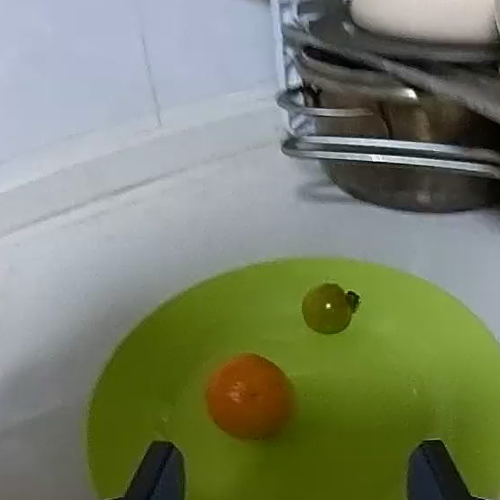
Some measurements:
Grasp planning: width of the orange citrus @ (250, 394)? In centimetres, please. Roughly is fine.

Approximately 4 cm

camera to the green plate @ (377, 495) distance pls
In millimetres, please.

Approximately 239 mm

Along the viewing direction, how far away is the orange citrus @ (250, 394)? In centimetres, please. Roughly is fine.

Approximately 25 cm

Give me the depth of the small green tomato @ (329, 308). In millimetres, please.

Approximately 319 mm

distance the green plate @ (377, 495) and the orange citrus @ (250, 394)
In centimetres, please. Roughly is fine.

Approximately 8 cm

